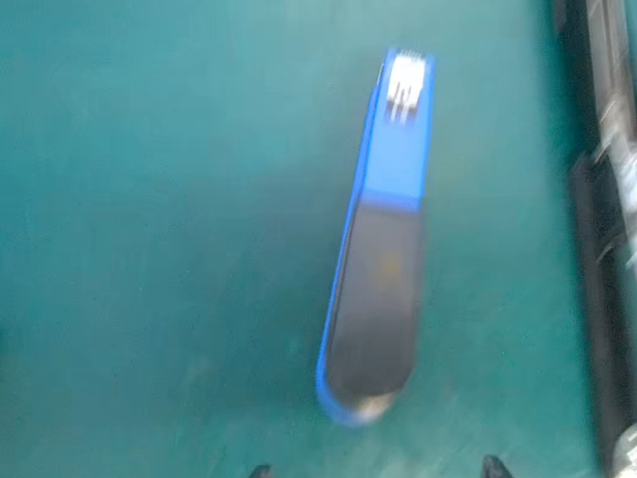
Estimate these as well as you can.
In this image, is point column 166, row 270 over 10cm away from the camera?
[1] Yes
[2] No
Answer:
1
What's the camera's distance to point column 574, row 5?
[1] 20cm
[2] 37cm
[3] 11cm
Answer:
1
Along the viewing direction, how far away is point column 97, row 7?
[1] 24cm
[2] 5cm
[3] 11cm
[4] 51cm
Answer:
1
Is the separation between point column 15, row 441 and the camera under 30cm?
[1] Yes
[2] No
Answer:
1
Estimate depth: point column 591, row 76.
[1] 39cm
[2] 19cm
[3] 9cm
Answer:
2
